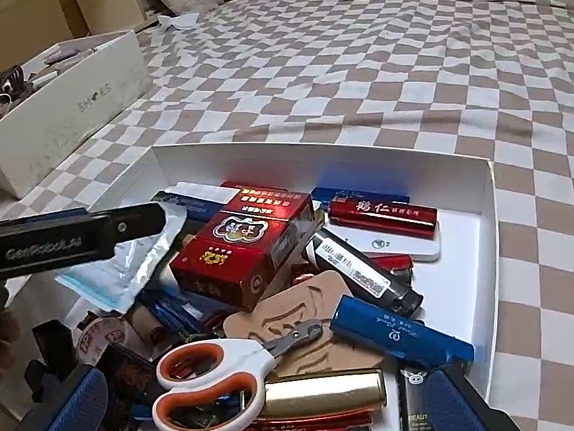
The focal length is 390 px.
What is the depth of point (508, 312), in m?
0.20
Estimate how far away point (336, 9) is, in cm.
70.2
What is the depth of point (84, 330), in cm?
24.3
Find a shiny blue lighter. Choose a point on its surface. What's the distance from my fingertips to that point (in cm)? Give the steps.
Where the fingertips would meet: at (271, 364), depth ≈ 12.9 cm
Shiny blue lighter: at (363, 323), depth ≈ 19.3 cm
Forward = object depth - fingertip depth = 19.3 - 12.9 = 6.4 cm
Right of the fingertips ≈ 4.8 cm
Down from the fingertips ≈ -0.3 cm
Distance = sqrt(forward^2 + right^2 + down^2) = sqrt(6.4^2 + 4.8^2 + (-0.3)^2) = 8.0 cm
